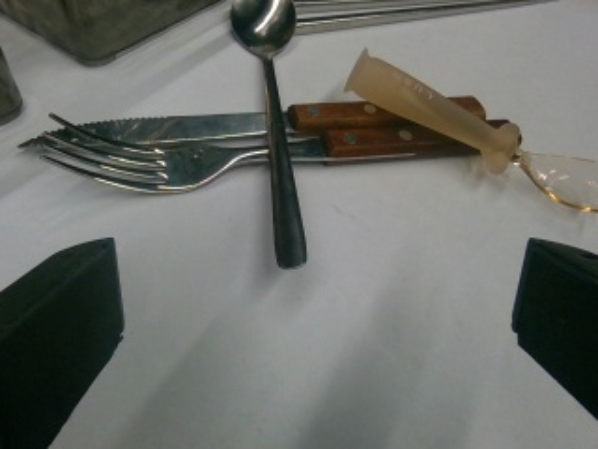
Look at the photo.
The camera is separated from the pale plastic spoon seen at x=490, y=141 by 17.7 centimeters.
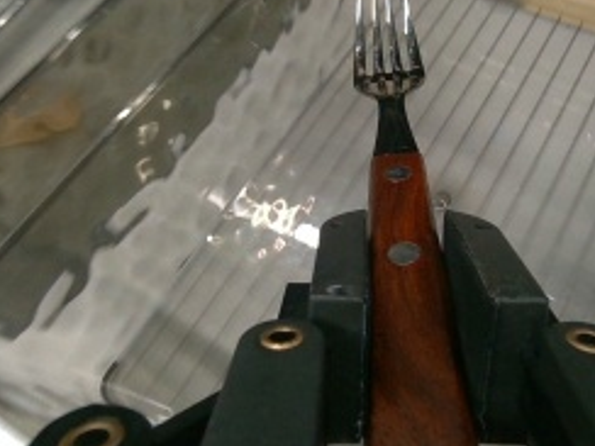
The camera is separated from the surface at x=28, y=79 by 16.6 centimeters.
